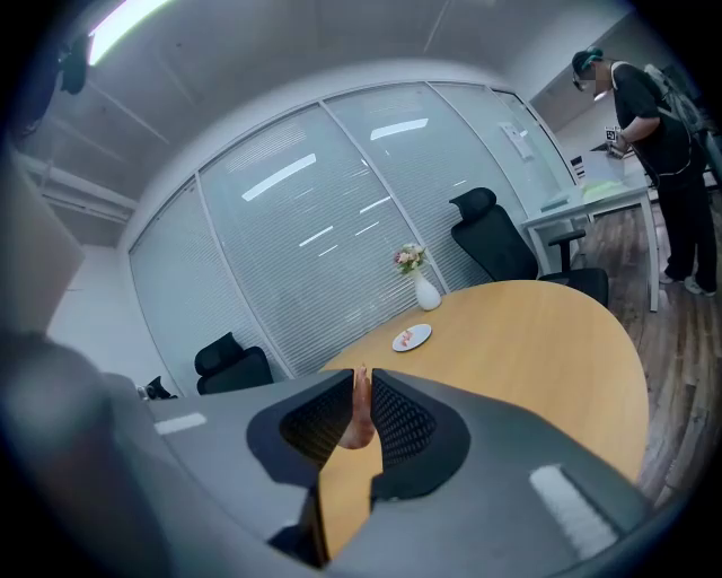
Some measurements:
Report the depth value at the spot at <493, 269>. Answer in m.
0.768m.
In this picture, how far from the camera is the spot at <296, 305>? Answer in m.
0.961m.
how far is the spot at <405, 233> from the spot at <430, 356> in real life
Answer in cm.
75.8cm.
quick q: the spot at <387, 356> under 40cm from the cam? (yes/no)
No.
